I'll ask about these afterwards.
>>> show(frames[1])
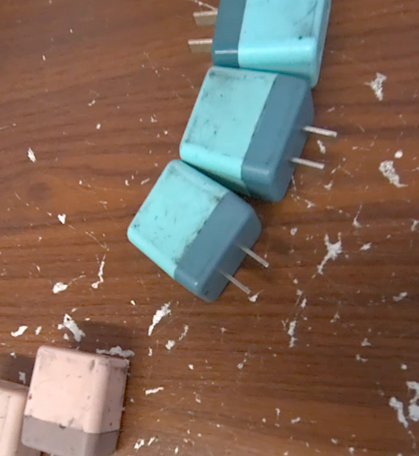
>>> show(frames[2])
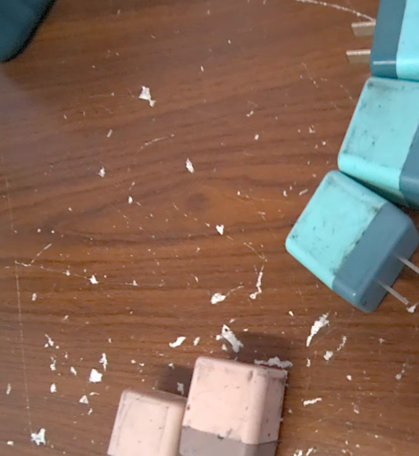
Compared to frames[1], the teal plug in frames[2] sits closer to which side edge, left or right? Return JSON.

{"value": "right"}

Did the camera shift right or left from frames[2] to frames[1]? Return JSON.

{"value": "right"}

